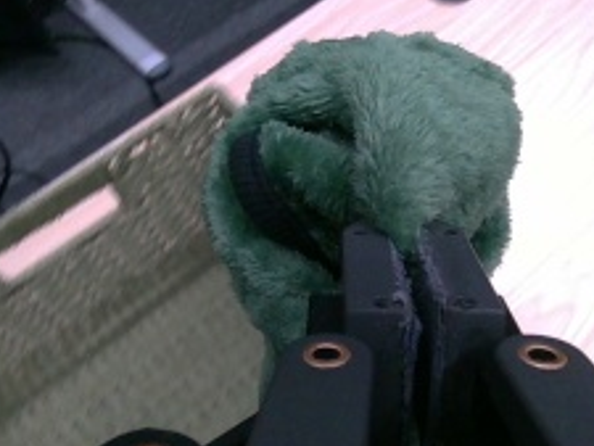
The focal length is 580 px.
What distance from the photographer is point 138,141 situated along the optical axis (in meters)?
0.354

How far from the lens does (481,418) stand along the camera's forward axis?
3.07 inches

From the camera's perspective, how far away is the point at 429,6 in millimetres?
545

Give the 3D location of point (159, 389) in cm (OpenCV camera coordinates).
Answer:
(-8.8, 10.9, 38.2)

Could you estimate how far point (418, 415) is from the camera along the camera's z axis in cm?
8.7

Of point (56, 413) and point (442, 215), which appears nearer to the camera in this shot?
point (442, 215)

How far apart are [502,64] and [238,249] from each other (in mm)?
418

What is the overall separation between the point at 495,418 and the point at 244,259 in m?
0.086

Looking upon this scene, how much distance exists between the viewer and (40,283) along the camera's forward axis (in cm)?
37.7

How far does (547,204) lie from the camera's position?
0.410 meters

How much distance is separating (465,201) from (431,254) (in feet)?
0.129

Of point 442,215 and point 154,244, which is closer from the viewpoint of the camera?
point 442,215

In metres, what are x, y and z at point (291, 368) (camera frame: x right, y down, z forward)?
(0.000, 0.018, 0.070)

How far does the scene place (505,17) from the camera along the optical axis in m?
0.522

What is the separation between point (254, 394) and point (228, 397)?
17 mm

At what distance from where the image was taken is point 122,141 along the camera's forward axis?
0.348m

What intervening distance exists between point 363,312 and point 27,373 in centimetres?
38.4

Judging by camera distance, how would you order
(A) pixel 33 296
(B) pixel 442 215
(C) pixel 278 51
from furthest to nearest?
(C) pixel 278 51, (A) pixel 33 296, (B) pixel 442 215

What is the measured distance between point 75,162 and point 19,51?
1.051 feet

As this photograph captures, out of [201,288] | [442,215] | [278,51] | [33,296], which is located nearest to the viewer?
[442,215]

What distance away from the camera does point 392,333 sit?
0.260 feet

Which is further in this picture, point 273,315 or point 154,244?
point 154,244

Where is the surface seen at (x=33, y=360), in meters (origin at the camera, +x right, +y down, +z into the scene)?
(-0.178, 0.094, 0.406)
